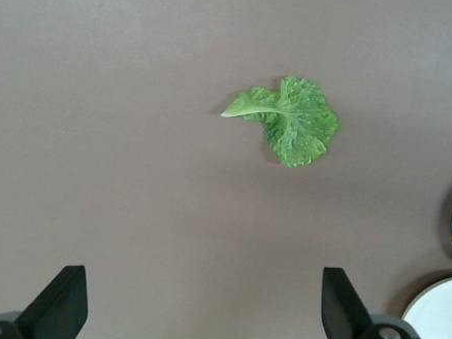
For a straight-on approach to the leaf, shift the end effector 4 inches to the right and 2 inches up.
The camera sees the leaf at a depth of 23 inches.
